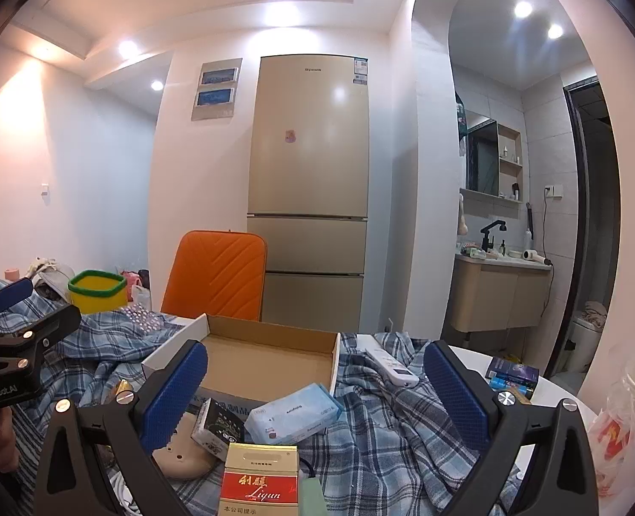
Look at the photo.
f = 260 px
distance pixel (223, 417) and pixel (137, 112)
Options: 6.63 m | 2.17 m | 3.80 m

3.80 m

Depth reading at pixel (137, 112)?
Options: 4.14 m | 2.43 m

2.43 m

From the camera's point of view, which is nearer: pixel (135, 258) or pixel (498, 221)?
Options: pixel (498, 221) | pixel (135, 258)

pixel (498, 221)

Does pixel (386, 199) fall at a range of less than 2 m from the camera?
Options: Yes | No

Yes

